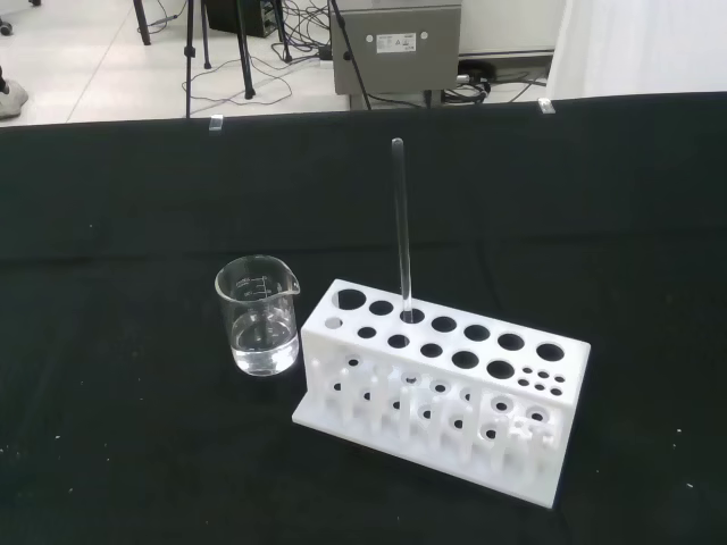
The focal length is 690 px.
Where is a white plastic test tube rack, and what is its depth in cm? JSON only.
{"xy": [462, 394], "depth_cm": 55.2}
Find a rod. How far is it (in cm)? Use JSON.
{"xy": [398, 144], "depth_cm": 50.3}
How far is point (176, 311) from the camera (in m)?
0.73
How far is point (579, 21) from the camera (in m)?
1.81
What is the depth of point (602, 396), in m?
0.63
